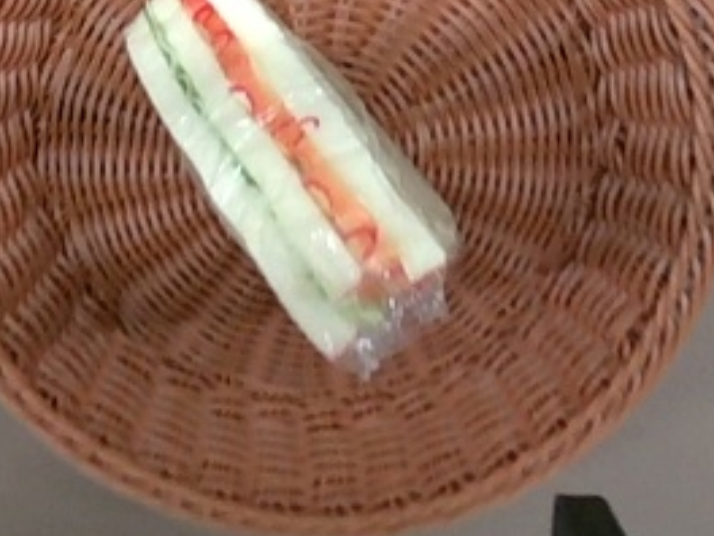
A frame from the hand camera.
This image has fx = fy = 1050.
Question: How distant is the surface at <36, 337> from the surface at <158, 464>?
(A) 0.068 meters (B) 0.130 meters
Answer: A

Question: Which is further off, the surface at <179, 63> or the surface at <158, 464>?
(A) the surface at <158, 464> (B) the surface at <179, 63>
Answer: A

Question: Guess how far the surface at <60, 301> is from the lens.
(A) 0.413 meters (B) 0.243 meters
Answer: A

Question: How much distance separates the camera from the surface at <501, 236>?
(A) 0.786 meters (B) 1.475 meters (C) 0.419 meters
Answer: C

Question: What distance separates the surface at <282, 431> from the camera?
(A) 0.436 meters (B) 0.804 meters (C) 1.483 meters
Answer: A

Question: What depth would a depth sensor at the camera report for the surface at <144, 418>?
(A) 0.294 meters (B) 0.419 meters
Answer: B

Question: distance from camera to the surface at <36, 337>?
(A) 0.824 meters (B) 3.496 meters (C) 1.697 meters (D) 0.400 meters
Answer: D

